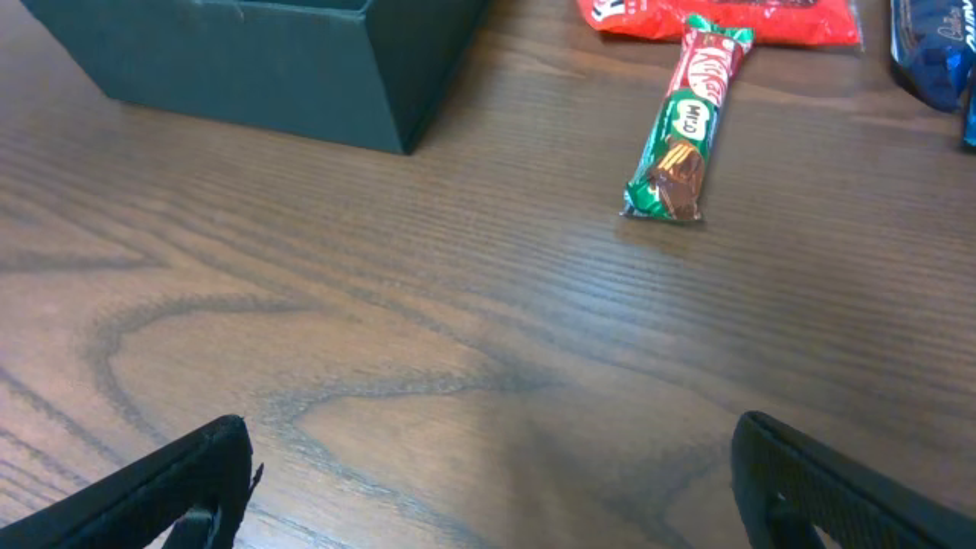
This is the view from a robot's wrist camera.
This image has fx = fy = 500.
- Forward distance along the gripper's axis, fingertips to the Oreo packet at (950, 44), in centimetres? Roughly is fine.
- 19 centimetres or so.
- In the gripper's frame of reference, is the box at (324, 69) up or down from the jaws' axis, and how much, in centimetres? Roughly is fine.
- The gripper's vertical error to the box at (324, 69), expressed in its own frame, is 6 centimetres up.
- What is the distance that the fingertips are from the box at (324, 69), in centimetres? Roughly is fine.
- Close to 20 centimetres.
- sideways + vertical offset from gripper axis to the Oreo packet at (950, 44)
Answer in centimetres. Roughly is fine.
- Move the gripper 22 centimetres to the right and 7 centimetres up.
